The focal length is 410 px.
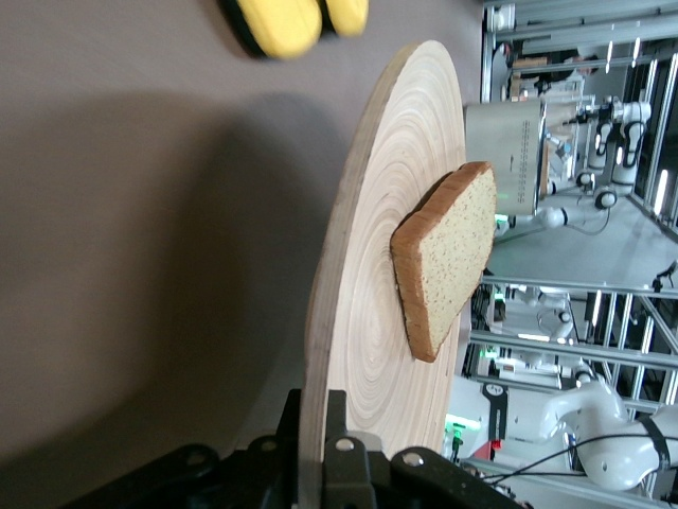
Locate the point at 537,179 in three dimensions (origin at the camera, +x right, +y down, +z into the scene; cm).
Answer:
(39.7, -16.1, 82.9)

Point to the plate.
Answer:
[366, 319]

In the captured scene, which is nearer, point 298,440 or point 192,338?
point 298,440

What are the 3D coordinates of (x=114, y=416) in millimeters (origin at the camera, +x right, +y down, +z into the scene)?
(-82, 57, 147)

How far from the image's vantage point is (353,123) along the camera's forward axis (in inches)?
13.26

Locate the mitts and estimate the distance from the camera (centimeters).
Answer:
(291, 19), 20.9 centimeters

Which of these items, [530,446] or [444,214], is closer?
[444,214]

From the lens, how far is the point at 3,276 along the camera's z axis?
111mm

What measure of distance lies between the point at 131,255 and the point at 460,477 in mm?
129

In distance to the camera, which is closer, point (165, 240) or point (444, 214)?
point (165, 240)

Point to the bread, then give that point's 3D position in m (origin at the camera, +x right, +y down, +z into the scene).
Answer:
(445, 256), at (0.068, -0.002, 0.270)

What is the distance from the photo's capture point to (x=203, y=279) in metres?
0.19

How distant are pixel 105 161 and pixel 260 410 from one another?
0.521 feet

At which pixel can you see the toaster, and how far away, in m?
[503,143], 0.826 m

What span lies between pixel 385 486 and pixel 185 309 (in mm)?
111

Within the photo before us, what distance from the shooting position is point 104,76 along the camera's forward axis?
5.26 inches

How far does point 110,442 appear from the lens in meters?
0.15

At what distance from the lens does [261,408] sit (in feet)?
0.78

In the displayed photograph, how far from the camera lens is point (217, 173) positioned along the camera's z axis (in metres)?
0.19

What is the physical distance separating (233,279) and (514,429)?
871mm

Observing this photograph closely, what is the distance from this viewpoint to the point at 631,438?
780 mm
